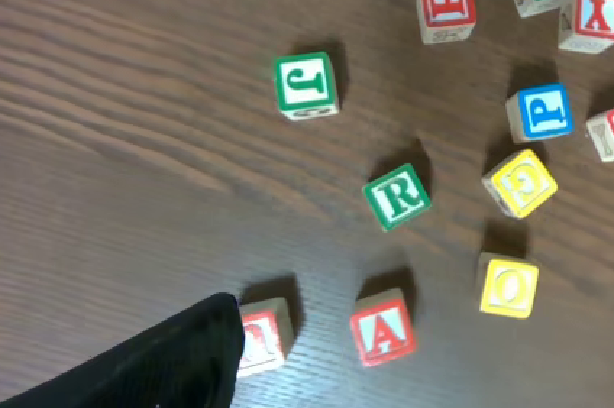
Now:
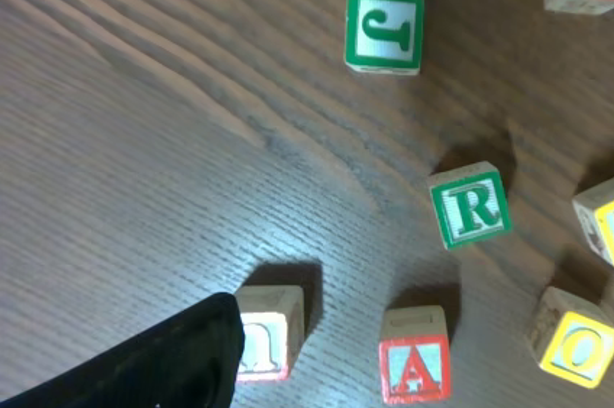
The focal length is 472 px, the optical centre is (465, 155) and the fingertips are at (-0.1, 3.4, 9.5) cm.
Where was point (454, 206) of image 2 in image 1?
[383, 198]
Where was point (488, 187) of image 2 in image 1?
[405, 178]
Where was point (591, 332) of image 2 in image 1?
[514, 271]
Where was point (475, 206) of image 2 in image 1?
[399, 194]
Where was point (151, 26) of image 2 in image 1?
[129, 121]
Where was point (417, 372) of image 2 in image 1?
[385, 335]
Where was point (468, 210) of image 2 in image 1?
[394, 198]
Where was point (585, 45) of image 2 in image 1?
[461, 63]
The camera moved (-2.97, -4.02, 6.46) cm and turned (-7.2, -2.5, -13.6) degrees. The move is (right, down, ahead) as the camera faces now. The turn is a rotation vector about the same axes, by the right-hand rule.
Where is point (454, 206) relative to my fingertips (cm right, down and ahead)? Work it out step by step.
Match in image 1: (383, 198)
Lens distortion: small
With the camera's turn undone = (383, 198) rotated by (7.2, 2.5, 13.6) degrees = (403, 121)
Shift in y = 121 - 206 = -85 px
Pixels from centre = 121 - 155 = -34 px
Depth = (focal length * move down - pixels from centre * move ahead) / shift = (472 * (-4.02) - (-34) * 6.46) / (-85) = (-1897.44 - (-219.64)) / (-85) = -1677.8 / (-85) = 19.7 cm
Right of the camera = (x - centre x) * depth / focal length = (454 - 465) * 19.7 / 472 = -0.5 cm
Down from the camera = (y - centre y) * depth / focal length = (206 - 155) * 19.7 / 472 = 2.1 cm
From the fingertips = (right, down, depth) - fingertips = (-0.5, 2.1, 19.7) - (-0.1, 3.4, 9.5) = (-0.4, -1.3, 10.2) cm
Would closing now pinch that exact spot? no
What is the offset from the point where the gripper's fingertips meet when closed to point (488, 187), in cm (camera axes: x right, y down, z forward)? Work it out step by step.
Match in image 1: (405, 178)
Lens distortion: small
With the camera's turn undone = (405, 178) rotated by (7.2, 2.5, 13.6) degrees = (429, 107)
Shift in y = 107 - 187 = -80 px
Pixels from centre = 107 - 155 = -48 px
Depth = (focal length * move down - pixels from centre * move ahead) / shift = (472 * (-4.02) - (-48) * 6.46) / (-80) = (-1897.44 - (-310.08)) / (-80) = -1587.36 / (-80) = 19.8 cm
Right of the camera = (x - centre x) * depth / focal length = (488 - 465) * 19.8 / 472 = 1.0 cm
Down from the camera = (y - centre y) * depth / focal length = (187 - 155) * 19.8 / 472 = 1.3 cm
From the fingertips = (right, down, depth) - fingertips = (1.0, 1.3, 19.8) - (-0.1, 3.4, 9.5) = (1.1, -2.1, 10.3) cm
Would closing now pinch that exact spot? no
